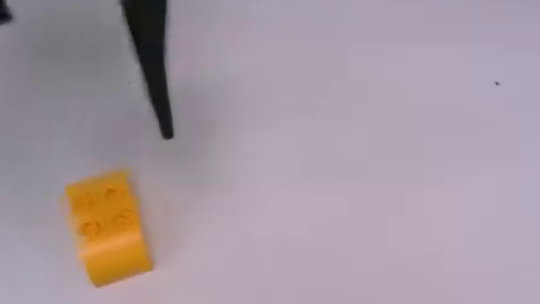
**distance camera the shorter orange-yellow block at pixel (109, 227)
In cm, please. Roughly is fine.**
roughly 24 cm

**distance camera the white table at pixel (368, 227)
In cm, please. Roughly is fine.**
roughly 27 cm

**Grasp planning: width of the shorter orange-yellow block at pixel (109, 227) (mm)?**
roughly 33 mm

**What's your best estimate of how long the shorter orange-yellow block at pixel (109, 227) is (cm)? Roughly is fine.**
roughly 6 cm

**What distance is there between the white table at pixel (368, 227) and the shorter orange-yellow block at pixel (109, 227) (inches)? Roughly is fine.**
roughly 6 in

